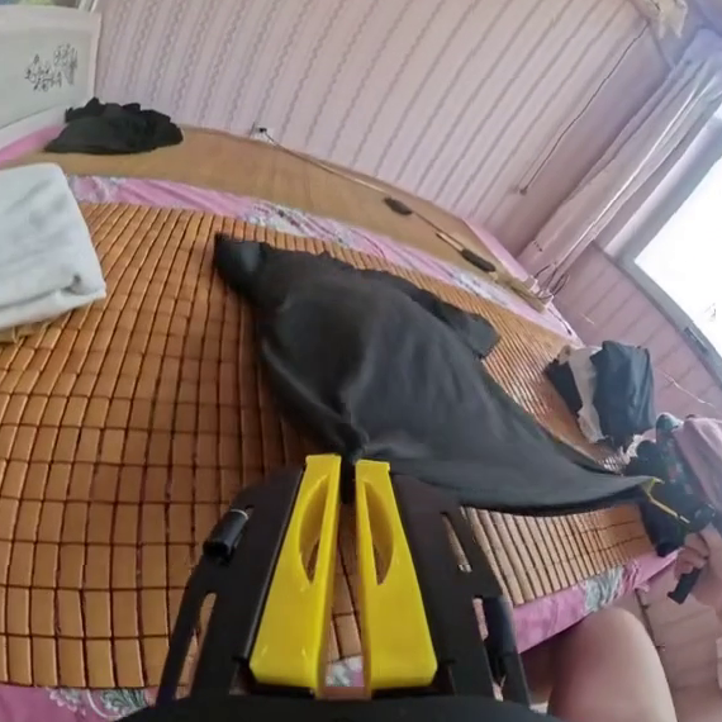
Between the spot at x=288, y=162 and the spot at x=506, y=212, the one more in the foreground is the spot at x=288, y=162.
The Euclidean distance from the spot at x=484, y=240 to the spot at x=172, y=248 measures 1.77 metres.
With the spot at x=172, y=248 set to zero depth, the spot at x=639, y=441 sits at 0.25 metres.
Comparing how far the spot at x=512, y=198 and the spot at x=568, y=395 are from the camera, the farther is the spot at x=512, y=198.
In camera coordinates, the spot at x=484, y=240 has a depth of 1.96 metres.
